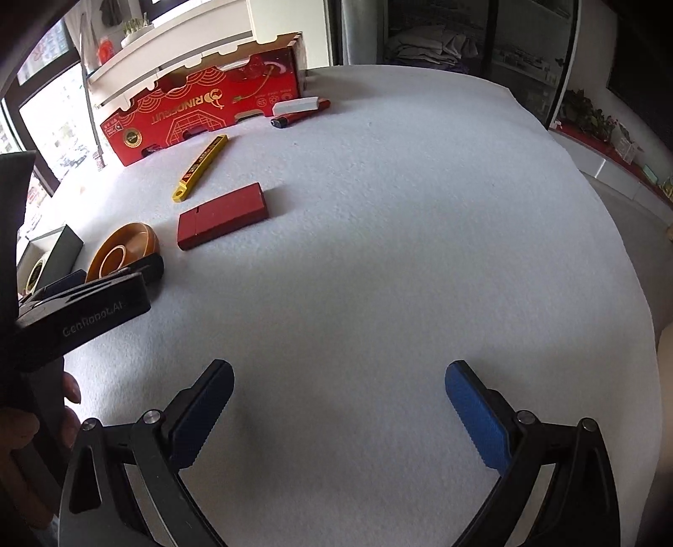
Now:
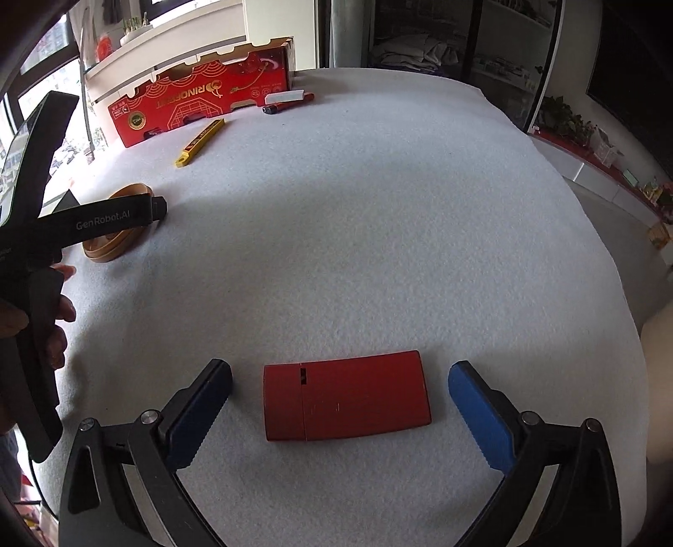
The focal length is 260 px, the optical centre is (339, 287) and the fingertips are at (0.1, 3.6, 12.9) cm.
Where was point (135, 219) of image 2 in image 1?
[130, 309]
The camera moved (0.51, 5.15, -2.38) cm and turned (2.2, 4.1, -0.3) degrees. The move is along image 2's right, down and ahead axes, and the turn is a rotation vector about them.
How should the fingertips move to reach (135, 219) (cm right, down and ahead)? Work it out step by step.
Same point in image 1: (130, 309)
Lens distortion: too large to triangulate
Estimated depth ~ 11.6 cm
Right of the camera ~ -12.2 cm
Down from the camera ~ -4.1 cm
From the fingertips = (right, down, depth) - fingertips = (-12.2, -4.1, 11.6) - (0.1, 3.6, 12.9) = (-12.3, -7.7, -1.3) cm
Between the fingers? no
